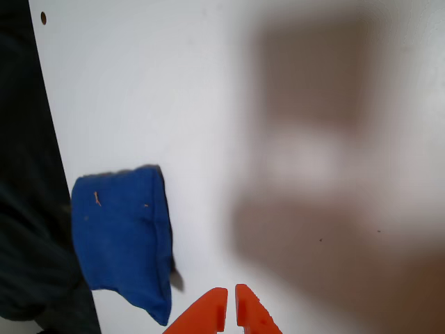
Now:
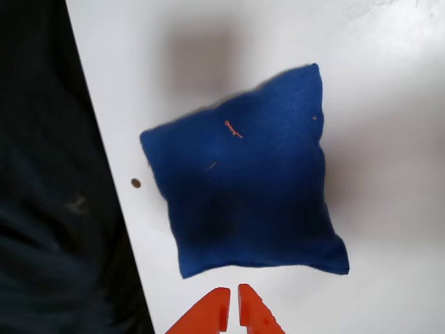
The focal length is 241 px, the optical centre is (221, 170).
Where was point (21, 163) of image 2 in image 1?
[28, 168]
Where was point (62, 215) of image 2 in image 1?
[55, 212]
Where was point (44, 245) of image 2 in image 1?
[40, 232]
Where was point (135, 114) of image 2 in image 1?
[76, 160]
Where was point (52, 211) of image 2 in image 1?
[48, 208]
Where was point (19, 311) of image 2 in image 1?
[18, 276]
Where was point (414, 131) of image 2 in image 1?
[238, 242]
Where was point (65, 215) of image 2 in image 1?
[57, 212]
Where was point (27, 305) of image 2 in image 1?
[24, 273]
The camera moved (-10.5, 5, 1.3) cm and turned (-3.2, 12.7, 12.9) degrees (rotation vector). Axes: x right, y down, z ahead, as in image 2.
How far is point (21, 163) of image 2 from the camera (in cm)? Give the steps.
Same point in image 1: (28, 168)
Lens distortion: small
Without the rotation = (28, 168) rotated by (3.2, -12.7, -12.9) degrees = (-75, 213)
Parallax in x = -75 - 21 = -96 px
Pixels from centre = -75 - 221 = -296 px
Depth = (focal length × move right - pixels from centre × move ahead) / parallax = (241 × (-10.5) - (-296) × 1.3) / (-96) = (-2530.5 - (-384.8)) / (-96) = -2145.7 / (-96) = 22.4 cm
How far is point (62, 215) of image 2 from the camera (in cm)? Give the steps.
Same point in image 1: (55, 212)
Lens distortion: small
Without the rotation = (55, 212) rotated by (3.2, -12.7, -12.9) degrees = (-20, 255)
Parallax in x = -20 - 62 = -82 px
Pixels from centre = -20 - 221 = -241 px
Depth = (focal length × move right - pixels from centre × move ahead) / parallax = (241 × (-10.5) - (-241) × 1.3) / (-82) = (-2530.5 - (-313.3)) / (-82) = -2217.2 / (-82) = 27.0 cm
